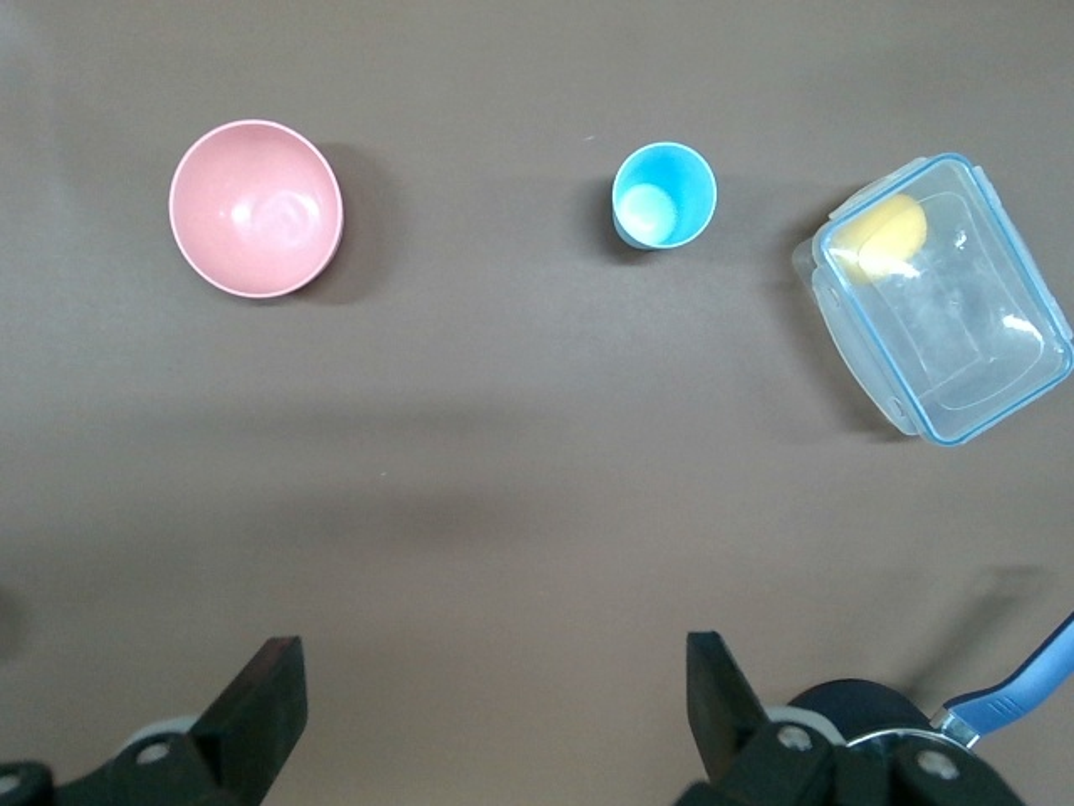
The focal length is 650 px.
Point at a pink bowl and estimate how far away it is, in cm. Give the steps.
Pixel: (257, 207)
Edges: (255, 121), (255, 298)
Size in pixels = 298 - 121 = 177 px
Physical size ≈ 13.8 cm
Depth = focal length · physical size / size in pixels = 650 · 13.8 / 177 = 50.7 cm
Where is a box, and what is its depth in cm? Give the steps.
Pixel: (940, 301)
Edges: (870, 186), (1000, 422)
Size in pixels = √((1000 - 870)² + (422 - 186)²) = 269 px
Physical size ≈ 21.0 cm
Depth = focal length · physical size / size in pixels = 650 · 21.0 / 269 = 50.7 cm
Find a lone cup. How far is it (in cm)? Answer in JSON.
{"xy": [665, 193], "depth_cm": 54.8}
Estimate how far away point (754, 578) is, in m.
0.589
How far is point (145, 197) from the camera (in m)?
0.555
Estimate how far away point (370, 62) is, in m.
0.543
